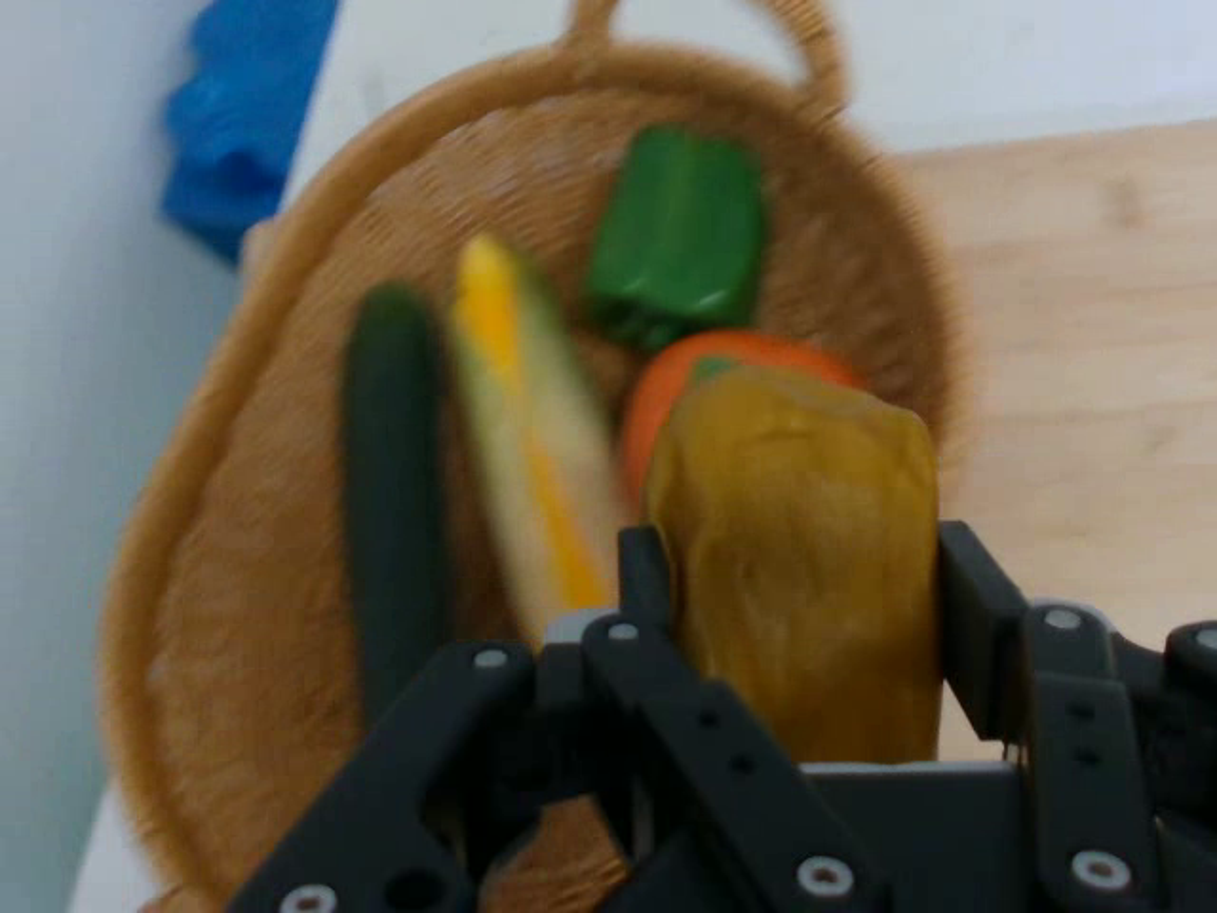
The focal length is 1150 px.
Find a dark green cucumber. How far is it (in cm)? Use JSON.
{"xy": [390, 385], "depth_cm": 44.8}
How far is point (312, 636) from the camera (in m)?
0.47
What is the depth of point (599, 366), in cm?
46.7
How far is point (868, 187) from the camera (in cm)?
39.7
